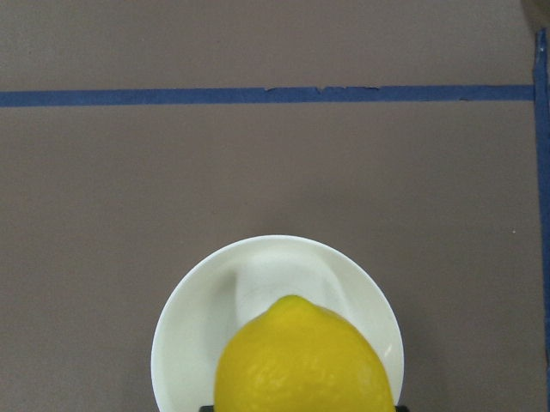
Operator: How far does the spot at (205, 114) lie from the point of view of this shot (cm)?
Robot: 24.1
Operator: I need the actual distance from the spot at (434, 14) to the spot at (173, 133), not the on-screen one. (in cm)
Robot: 17.4
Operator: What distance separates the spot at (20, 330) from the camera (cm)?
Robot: 23.7
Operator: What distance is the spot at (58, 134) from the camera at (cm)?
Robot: 24.2
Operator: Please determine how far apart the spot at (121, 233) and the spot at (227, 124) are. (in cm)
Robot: 9.1
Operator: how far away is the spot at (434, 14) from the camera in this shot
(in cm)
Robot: 24.2
